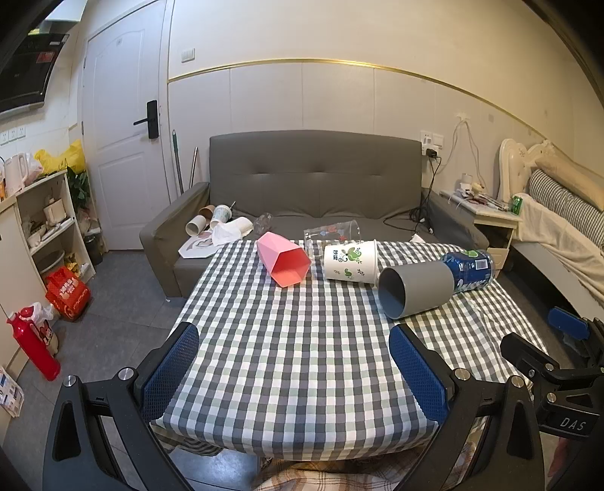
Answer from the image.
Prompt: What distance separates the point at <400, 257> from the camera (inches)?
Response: 16.9

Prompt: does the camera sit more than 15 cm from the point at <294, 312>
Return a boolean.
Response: True

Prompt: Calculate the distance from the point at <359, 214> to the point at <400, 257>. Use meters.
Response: 0.797

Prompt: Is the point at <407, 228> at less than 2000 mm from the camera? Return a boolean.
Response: True

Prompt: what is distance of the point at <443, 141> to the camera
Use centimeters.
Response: 106.9

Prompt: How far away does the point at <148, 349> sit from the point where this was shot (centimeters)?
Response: 80.9

